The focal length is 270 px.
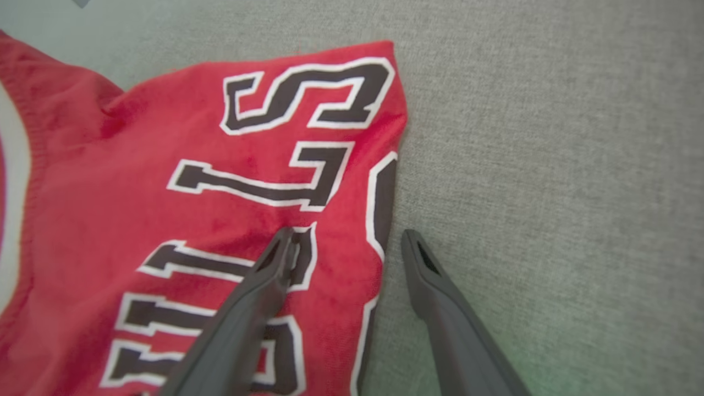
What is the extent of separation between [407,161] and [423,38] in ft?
0.220

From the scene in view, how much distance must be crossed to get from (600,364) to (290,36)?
0.638 ft

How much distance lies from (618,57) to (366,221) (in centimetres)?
11.3

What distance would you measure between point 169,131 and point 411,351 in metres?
0.131

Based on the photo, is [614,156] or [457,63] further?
[457,63]

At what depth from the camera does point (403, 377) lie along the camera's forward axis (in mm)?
91

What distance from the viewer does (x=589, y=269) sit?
8.0 cm

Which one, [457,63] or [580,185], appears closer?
[580,185]

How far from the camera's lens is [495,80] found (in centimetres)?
10.8

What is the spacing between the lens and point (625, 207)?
3.17 inches

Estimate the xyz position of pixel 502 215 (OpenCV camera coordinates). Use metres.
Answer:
(0.052, -0.001, 0.092)

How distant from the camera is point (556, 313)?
0.262ft

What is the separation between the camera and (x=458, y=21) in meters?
0.125

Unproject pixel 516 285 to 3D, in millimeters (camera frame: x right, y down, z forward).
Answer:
(53, 21, 86)

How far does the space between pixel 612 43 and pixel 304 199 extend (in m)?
0.133

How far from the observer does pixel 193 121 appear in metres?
0.112

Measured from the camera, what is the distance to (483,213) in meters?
0.094

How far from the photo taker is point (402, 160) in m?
0.110

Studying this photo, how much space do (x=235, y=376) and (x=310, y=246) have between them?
0.151 ft

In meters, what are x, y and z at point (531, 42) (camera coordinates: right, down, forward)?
(0.075, -0.073, 0.109)
